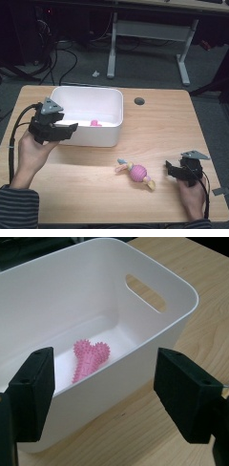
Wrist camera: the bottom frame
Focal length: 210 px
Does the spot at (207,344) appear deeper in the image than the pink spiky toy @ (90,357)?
Yes

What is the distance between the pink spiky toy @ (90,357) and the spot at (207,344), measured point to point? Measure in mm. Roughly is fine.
213 mm

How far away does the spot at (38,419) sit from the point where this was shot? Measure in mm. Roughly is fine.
72 mm

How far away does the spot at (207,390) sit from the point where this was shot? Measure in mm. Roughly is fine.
75 mm

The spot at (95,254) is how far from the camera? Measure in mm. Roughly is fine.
308 mm

